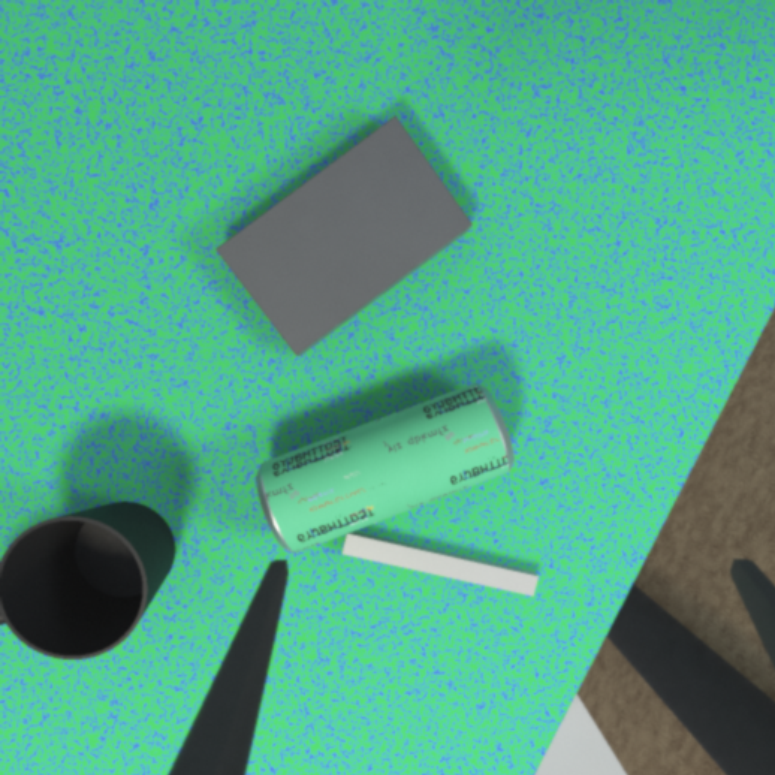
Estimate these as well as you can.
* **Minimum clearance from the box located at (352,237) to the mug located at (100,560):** 12 centimeters
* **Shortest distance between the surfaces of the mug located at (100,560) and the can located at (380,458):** 6 centimeters
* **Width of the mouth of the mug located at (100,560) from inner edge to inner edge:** 7 centimeters
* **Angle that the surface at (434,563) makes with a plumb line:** 89°
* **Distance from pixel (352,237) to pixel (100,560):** 23 centimeters
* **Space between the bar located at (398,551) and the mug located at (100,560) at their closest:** 10 centimeters
